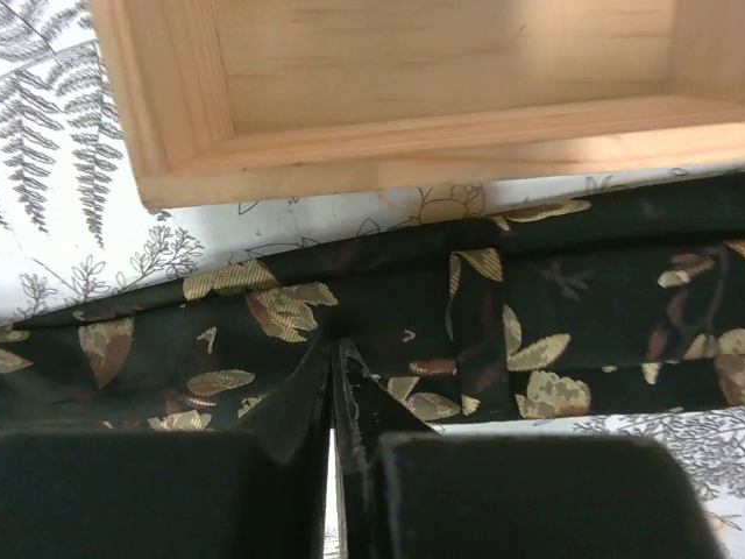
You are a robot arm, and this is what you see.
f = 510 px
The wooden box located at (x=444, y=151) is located 7.8cm from the end effector's fingertips.
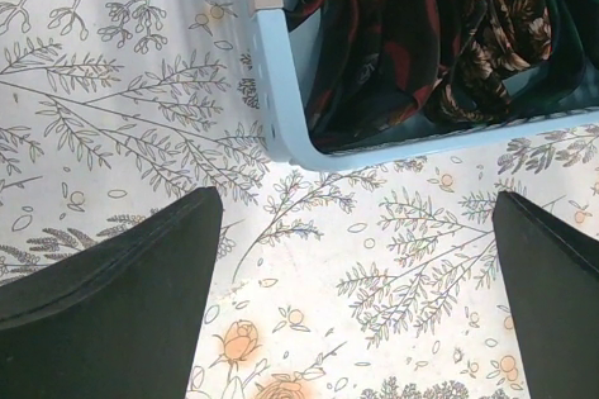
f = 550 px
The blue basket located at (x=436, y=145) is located 8.6cm from the end effector's fingertips.
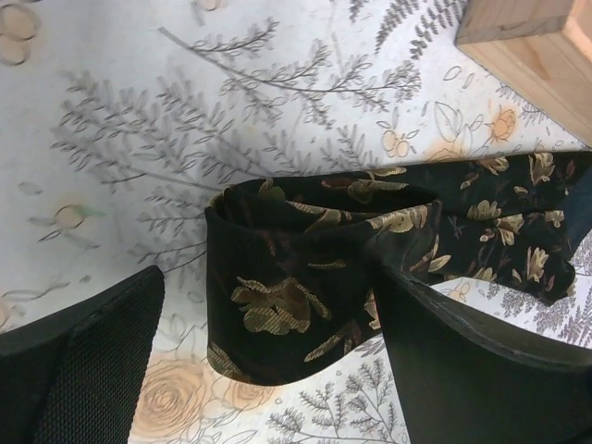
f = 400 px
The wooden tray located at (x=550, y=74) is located 16.6cm from the end effector's fingertips.
